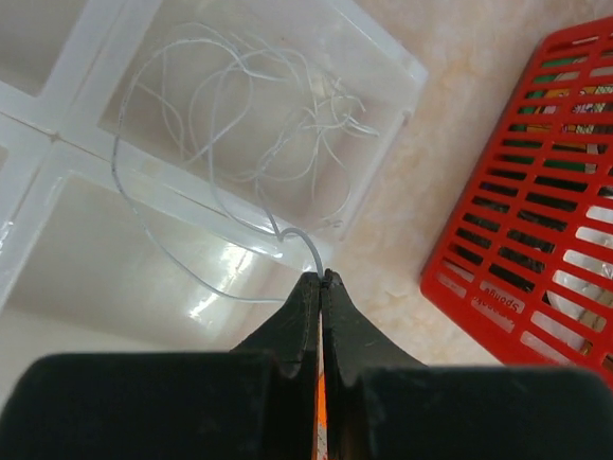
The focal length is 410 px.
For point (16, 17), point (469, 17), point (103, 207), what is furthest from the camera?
point (469, 17)

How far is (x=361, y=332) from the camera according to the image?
0.299 ft

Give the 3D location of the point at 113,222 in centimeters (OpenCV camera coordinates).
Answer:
(-11.6, -0.5, 25.2)

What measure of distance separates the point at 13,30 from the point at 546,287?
0.34 metres

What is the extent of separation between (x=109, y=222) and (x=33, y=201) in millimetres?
88

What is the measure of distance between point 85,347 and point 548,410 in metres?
0.29

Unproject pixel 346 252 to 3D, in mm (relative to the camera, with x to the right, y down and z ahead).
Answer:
(33, 18, 335)

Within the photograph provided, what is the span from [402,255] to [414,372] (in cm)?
33.9

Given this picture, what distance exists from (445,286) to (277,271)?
0.468ft

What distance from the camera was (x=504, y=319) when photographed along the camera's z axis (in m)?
0.29

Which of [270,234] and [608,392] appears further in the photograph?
[270,234]

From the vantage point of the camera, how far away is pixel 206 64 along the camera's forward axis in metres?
0.25

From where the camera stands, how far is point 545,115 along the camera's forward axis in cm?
31.5

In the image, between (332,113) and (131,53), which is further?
(332,113)

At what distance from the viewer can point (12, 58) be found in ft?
0.69

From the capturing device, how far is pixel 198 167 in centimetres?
26.6

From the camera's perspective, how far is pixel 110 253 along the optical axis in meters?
0.26

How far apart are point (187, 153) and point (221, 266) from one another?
80 millimetres

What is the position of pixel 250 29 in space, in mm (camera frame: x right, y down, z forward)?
(-34, -123, 254)

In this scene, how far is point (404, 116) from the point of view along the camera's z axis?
26.3 centimetres

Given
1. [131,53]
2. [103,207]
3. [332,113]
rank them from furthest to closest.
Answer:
[332,113] → [103,207] → [131,53]

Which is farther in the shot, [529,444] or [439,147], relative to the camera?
[439,147]

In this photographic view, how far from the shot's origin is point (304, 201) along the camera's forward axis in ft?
0.99
